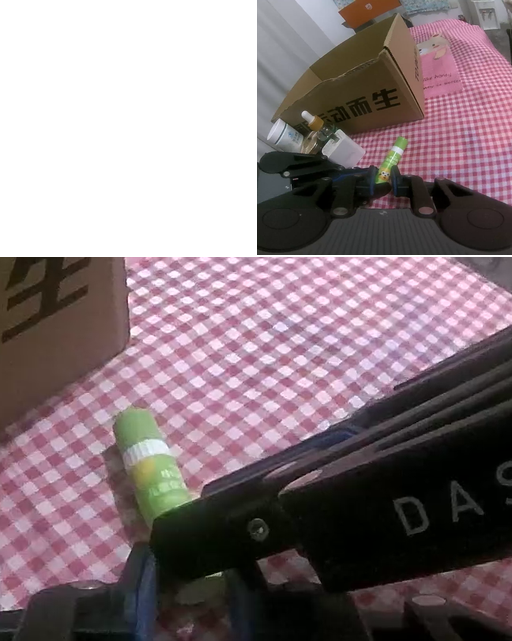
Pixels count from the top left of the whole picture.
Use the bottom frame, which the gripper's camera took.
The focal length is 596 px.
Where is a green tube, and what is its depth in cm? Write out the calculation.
Position in the image: (149, 473)
Endpoints: (127, 474), (170, 451)
Apparent size = sqrt((170 - 127)^2 + (474 - 451)^2) = 49 px
Physical size ≈ 1.4 cm
Distance from the camera = focal length * physical size / apparent size = 596 * 1.4 / 49 = 17.0 cm
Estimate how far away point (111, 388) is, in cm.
20.4
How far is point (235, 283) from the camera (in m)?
0.245
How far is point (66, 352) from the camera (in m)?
0.192
